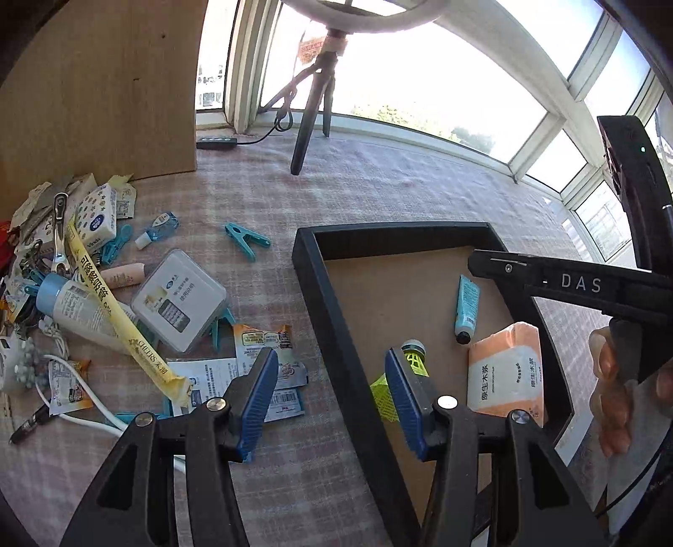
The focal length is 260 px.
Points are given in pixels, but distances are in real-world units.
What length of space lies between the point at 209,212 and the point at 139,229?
0.095 metres

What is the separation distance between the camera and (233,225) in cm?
27.2

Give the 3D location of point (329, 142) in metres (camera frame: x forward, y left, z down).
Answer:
(0.449, 0.008, -0.273)

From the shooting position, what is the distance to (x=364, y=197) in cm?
38.1

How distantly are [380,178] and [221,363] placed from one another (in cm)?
39.2

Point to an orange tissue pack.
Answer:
(507, 373)

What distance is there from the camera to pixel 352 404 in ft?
0.621

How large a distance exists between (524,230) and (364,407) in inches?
24.13

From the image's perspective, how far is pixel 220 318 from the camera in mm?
207

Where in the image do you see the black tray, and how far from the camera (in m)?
(337, 312), 0.209 m

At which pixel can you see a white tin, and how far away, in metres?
[179,301], 0.177 metres

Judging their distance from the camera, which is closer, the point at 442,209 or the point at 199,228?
the point at 199,228

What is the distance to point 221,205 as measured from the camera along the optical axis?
0.981ft

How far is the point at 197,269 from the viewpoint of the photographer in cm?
18.8

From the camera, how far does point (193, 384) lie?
0.530 feet

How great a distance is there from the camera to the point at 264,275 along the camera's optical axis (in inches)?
10.20

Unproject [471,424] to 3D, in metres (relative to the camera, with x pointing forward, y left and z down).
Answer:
(0.062, -0.043, 0.043)

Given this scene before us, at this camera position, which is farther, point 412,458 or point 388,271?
point 388,271

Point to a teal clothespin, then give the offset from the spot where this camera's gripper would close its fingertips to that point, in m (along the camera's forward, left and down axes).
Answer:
(246, 240), offset (0.143, 0.096, -0.082)

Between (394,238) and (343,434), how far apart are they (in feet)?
0.723

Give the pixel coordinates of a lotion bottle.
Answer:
(74, 305)

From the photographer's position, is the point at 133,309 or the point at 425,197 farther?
the point at 425,197
